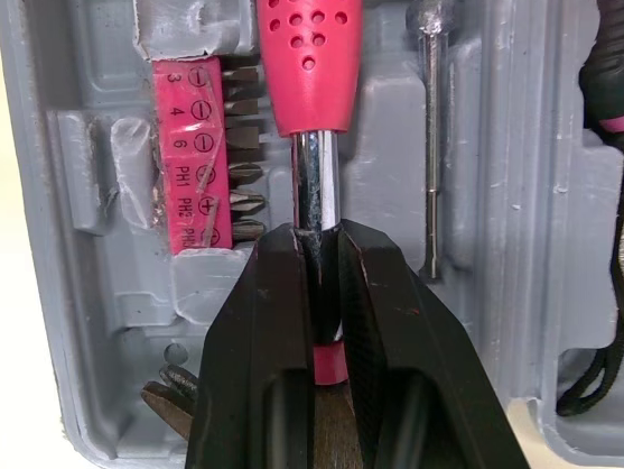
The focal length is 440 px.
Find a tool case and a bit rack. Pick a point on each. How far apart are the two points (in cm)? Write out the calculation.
Tool case: at (24, 99), depth ≈ 10.4 cm
Bit rack: at (192, 154), depth ≈ 10.5 cm
Offset in the image plane ≈ 4.3 cm
Depth offset = 10.5 - 10.4 = 0.1 cm
Straight-line distance = √(offset in the image plane² + depth offset²) = √(4.3² + 0.1²) = 4.3 cm
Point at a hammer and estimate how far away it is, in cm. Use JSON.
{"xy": [308, 21], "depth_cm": 8.8}
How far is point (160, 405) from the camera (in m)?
0.118
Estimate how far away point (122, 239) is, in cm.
11.3
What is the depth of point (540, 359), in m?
0.107
